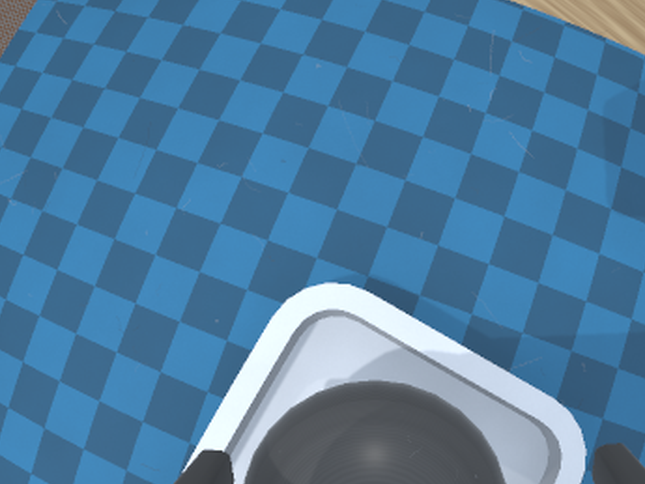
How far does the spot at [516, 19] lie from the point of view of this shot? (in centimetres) 21.0 cm from the camera.
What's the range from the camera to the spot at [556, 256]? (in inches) It's 7.2 in away.
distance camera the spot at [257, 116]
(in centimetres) About 20.6 cm from the camera.
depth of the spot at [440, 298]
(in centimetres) 18.2 cm or so.
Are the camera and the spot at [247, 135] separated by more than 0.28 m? no
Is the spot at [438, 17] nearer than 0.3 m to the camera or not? yes
